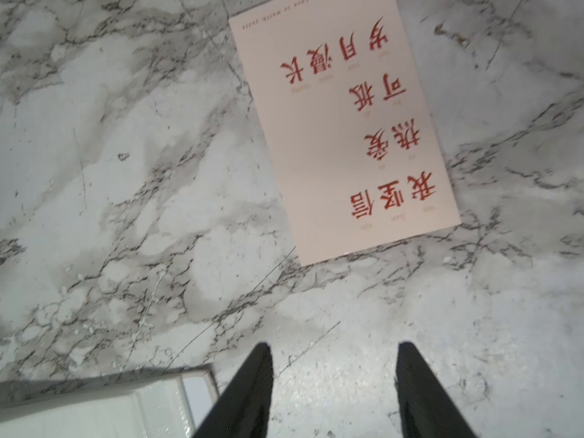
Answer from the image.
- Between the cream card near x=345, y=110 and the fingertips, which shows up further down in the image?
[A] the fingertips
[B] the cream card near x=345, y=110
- A
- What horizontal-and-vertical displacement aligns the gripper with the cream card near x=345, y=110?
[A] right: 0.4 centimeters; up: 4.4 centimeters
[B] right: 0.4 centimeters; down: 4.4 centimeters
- A
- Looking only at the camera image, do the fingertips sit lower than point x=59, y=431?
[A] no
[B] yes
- A
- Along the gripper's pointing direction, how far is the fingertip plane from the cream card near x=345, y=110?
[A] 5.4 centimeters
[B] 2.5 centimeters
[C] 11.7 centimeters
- C
